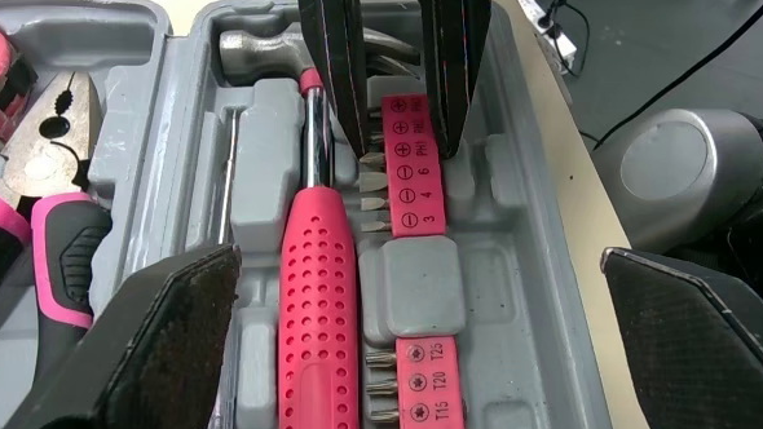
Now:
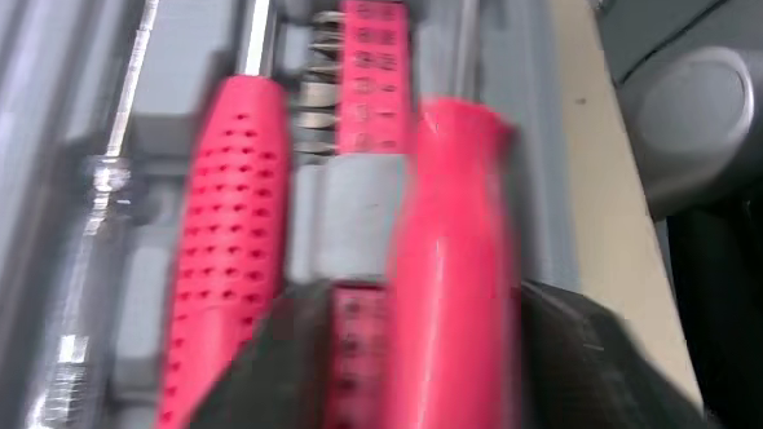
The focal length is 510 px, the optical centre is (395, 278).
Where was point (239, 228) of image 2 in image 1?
[323, 302]
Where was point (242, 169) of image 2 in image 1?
[319, 259]
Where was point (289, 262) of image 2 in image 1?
[365, 324]
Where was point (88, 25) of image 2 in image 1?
[193, 162]
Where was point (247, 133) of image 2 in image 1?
[319, 231]
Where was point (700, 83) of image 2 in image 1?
[668, 140]
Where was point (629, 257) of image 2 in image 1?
hidden
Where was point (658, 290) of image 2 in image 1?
hidden
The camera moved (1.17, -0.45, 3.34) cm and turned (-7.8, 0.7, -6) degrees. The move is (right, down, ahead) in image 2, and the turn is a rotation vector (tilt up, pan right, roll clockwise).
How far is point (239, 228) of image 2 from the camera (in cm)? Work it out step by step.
In image 1: (323, 302)
Lens distortion: small
Corrected for the turn = (323, 302) rotated by (7.8, -0.7, 6) degrees = (318, 224)
Shift in x = 318 − 239 = 79 px
Pixels from centre = 318 − 395 = -77 px
Depth = (focal length × move right − pixels from centre × move ahead) / shift = (510 × 1.17 − (-77) × 3.34) / 79 = (596.7 − (-257.18)) / 79 = 853.88 / 79 = 10.8 cm
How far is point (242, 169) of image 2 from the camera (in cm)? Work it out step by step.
In image 1: (319, 259)
Lens distortion: small
Corrected for the turn = (319, 259) rotated by (7.8, -0.7, 6) degrees = (318, 180)
Shift in x = 318 − 242 = 76 px
Pixels from centre = 318 − 395 = -77 px
Depth = (focal length × move right − pixels from centre × move ahead) / shift = (510 × 1.17 − (-77) × 3.34) / 76 = (596.7 − (-257.18)) / 76 = 853.88 / 76 = 11.2 cm
